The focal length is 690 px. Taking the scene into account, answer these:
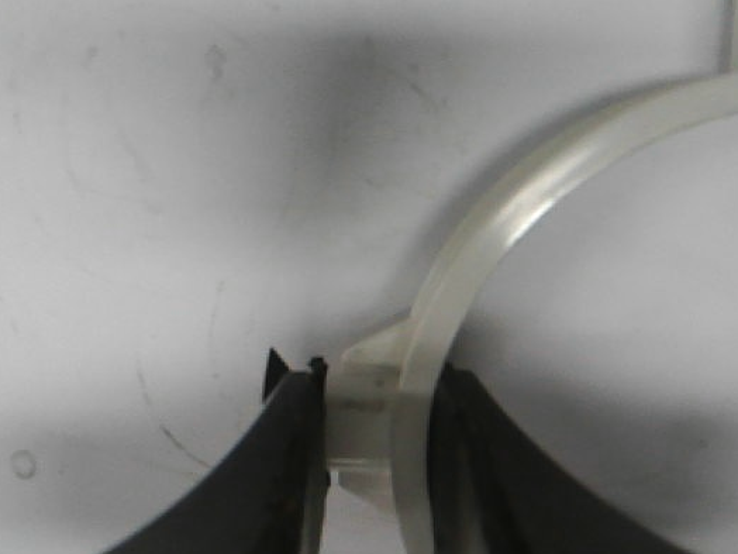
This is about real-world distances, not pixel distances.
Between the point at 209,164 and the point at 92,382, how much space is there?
1.89 inches

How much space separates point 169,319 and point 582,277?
79 mm

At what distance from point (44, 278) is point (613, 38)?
11.4cm

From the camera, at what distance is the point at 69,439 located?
137mm

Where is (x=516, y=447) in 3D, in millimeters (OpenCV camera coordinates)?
(20, 23, 93)

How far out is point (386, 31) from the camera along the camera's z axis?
0.123 metres

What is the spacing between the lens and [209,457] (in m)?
0.138

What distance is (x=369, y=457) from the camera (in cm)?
12.5

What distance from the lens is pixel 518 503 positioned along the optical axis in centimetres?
7.8

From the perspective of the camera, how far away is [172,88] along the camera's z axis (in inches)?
4.91

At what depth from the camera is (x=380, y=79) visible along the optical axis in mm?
125

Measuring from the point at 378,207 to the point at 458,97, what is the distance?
0.025 m

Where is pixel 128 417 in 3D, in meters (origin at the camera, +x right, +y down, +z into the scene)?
(-0.047, 0.027, 0.136)

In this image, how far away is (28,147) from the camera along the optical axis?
126 millimetres

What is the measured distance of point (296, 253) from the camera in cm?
13.1

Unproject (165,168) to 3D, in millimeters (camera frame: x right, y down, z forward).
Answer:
(-37, -20, 127)

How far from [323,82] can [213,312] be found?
4.8 centimetres

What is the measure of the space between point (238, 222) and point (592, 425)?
8.0 cm
